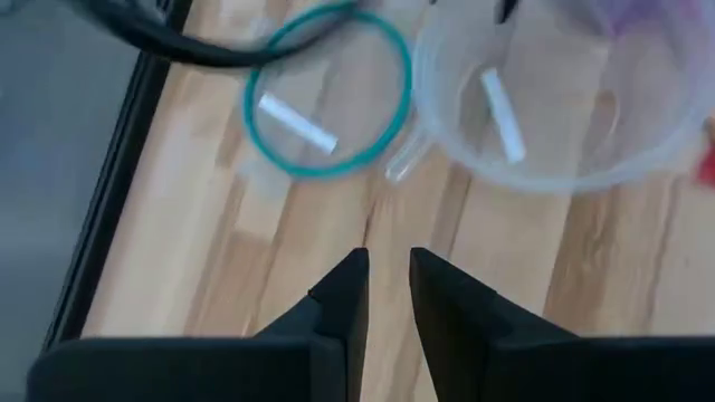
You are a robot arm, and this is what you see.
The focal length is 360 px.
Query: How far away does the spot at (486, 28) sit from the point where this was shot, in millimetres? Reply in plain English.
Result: About 308 mm.
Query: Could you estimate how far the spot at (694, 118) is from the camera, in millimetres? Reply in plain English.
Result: Somewhere near 249 mm.
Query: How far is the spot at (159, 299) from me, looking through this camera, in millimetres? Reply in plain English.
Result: About 360 mm.
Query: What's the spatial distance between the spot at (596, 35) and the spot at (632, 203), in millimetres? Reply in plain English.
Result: About 135 mm apart.
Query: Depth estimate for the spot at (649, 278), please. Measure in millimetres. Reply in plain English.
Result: Around 240 mm.
